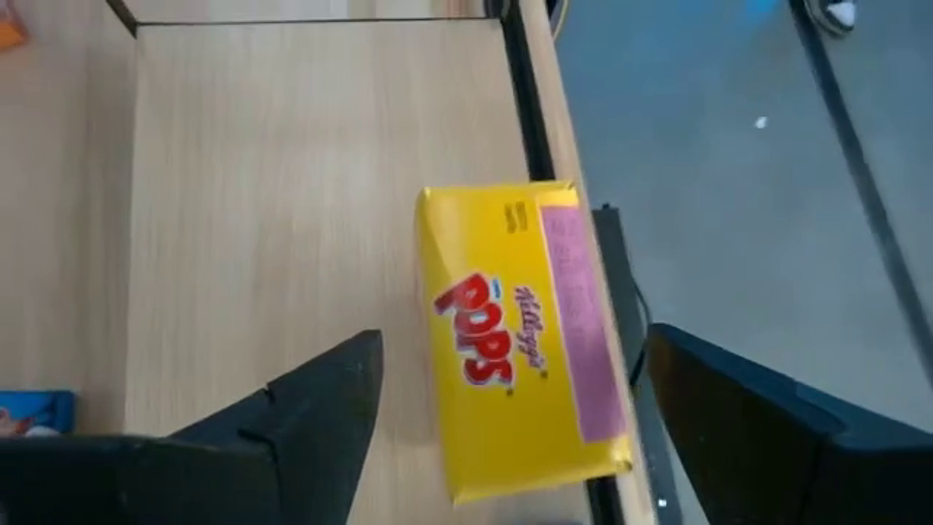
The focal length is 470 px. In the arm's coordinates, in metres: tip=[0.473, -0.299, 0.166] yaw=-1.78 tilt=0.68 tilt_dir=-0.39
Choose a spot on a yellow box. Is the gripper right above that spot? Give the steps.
Yellow box: pixel (529, 401)
Spot straight below the gripper: (519, 344)
Error right in the image ~ 0.002 m
Error up in the image ~ -0.013 m
Image right, in the arm's axes = (cos(yaw), sin(yaw)) = (cos(-1.78), sin(-1.78)) = (-0.208, -0.978)
Image up, in the arm's axes = (-sin(yaw), cos(yaw)) = (0.978, -0.208)
Move = error right * image right + error up * image up = 0.002 * (-0.208, -0.978) + (-0.013) * (0.978, -0.208) = (-0.013, 0.001) m
Goal = tip + move = (0.473, -0.299) + (-0.013, 0.001) = (0.460, -0.298) m
Distance to move = sqrt((-0.013)**2 + 0.001**2) = 0.013 m
Lined up (within 0.02 m)? 0.013 < 0.02, so yes
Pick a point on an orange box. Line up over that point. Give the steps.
Orange box: pixel (15, 35)
Spot straight below the gripper: (519, 344)
Error right in the image ~ -0.263 m
Error up in the image ~ 0.198 m
Image right, in the arm's axes = (cos(yaw), sin(yaw)) = (cos(-1.78), sin(-1.78)) = (-0.208, -0.978)
Image up, in the arm's axes = (-sin(yaw), cos(yaw)) = (0.978, -0.208)
Move = error right * image right + error up * image up = -0.263 * (-0.208, -0.978) + 0.198 * (0.978, -0.208) = (0.248, 0.216) m
Goal = tip + move = (0.473, -0.299) + (0.248, 0.216) = (0.721, -0.083) m
Distance to move = sqrt(0.248**2 + 0.216**2) = 0.329 m
Lined up already (within 0.02 m)? 0.329 >= 0.02, so no
